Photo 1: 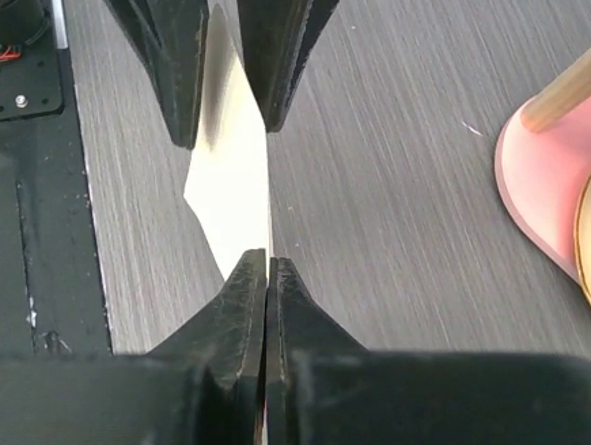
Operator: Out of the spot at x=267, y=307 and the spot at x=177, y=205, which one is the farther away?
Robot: The spot at x=177, y=205 is deeper.
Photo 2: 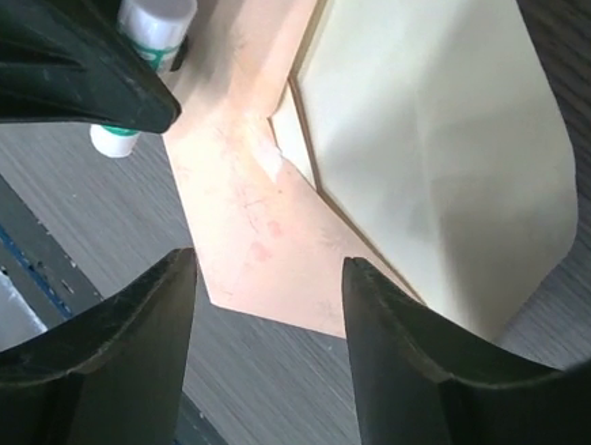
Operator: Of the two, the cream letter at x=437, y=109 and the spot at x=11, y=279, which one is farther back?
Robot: The spot at x=11, y=279.
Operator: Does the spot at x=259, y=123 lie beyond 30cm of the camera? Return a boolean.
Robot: false
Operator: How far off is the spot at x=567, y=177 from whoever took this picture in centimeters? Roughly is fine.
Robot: It's roughly 13cm from the lens.
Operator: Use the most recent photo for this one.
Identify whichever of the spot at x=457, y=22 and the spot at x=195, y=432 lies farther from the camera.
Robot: Probably the spot at x=195, y=432.
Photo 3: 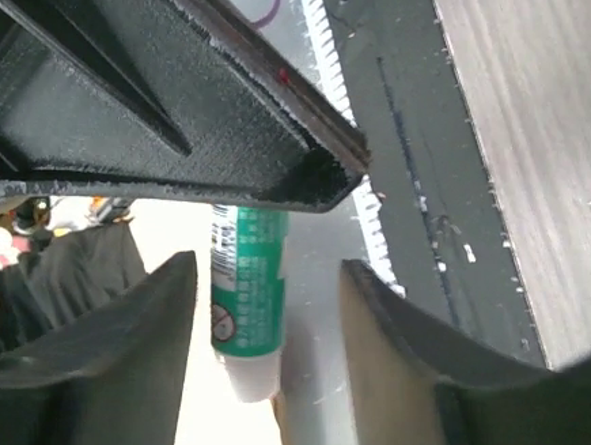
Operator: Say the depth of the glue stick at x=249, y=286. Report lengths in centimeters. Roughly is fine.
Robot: 13cm.
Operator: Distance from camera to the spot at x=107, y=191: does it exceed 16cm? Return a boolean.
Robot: false
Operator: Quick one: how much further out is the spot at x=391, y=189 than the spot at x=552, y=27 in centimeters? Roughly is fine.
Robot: By about 11cm.
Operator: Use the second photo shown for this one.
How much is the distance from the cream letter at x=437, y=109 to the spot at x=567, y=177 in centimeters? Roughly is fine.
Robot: That's roughly 4cm.
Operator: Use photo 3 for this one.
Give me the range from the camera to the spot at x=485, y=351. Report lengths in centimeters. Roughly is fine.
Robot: Roughly 8cm from the viewpoint.
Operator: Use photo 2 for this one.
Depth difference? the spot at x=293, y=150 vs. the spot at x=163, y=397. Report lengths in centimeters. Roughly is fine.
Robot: Just about 6cm.
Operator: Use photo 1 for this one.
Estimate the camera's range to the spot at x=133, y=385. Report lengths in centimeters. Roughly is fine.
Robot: It's about 3cm away.
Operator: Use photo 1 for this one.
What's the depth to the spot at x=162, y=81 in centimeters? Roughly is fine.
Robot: The camera is 18cm from the spot at x=162, y=81.
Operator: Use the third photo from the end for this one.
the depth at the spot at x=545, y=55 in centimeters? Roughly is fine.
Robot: Maybe 57cm.
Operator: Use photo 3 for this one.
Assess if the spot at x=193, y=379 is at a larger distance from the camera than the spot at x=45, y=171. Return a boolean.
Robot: true
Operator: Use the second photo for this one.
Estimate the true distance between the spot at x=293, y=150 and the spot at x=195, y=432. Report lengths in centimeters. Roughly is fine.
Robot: Somewhere around 22cm.
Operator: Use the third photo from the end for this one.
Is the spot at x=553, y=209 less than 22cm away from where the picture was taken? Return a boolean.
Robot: false
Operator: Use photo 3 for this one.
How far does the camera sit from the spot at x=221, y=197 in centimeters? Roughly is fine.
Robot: 11cm from the camera.
